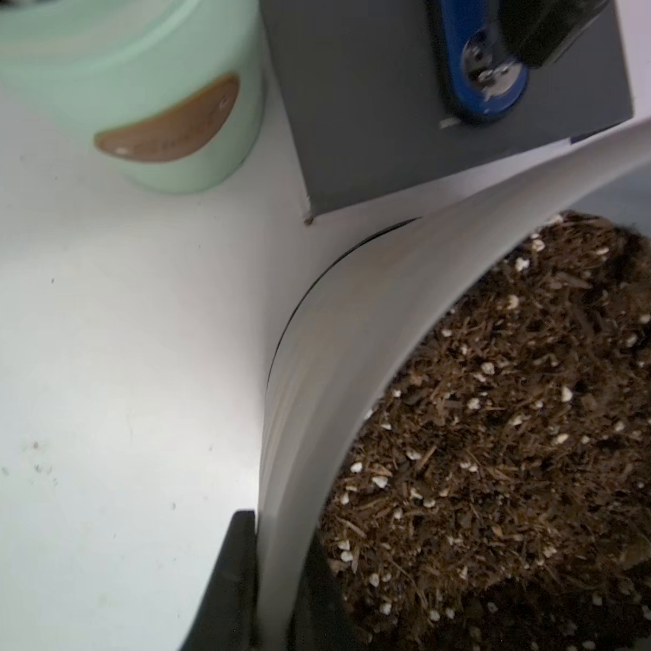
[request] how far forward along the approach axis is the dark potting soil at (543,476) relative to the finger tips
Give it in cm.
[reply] 6cm
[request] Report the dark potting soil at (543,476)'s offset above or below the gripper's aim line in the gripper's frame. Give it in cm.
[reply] Down: 5cm
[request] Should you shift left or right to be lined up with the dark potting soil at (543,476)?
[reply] Right
